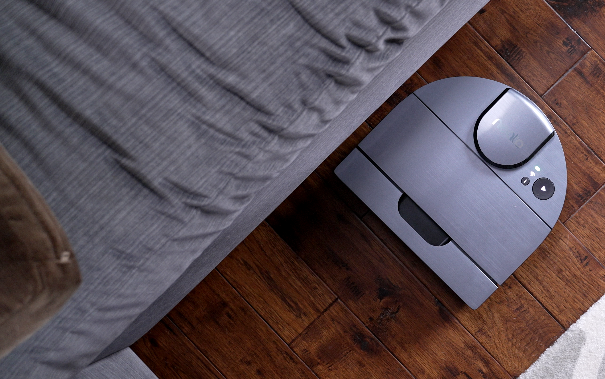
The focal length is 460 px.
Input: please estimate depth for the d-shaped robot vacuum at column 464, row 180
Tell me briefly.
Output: 76 centimeters from the camera.
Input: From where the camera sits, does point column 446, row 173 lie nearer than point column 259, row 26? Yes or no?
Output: no
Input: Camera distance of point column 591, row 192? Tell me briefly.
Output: 91 centimeters from the camera.
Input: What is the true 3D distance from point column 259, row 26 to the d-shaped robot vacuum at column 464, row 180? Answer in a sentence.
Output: I'd say 44 centimeters.
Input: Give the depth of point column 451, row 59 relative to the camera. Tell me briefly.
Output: Depth: 93 centimeters.
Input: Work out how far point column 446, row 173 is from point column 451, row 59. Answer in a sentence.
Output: It comes to 29 centimeters.
